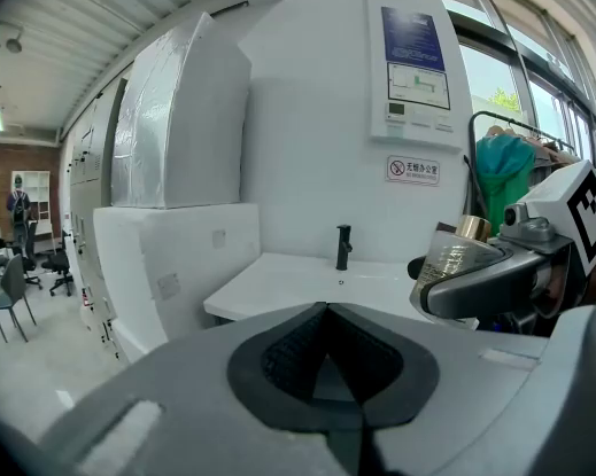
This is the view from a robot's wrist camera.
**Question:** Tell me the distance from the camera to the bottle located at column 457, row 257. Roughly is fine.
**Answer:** 4 inches

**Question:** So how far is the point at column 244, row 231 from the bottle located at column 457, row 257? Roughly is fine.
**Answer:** 26 inches

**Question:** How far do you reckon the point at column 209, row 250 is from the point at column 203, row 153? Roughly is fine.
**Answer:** 12 inches

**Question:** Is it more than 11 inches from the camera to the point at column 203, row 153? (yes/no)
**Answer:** Yes

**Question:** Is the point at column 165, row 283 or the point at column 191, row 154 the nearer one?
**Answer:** The point at column 165, row 283

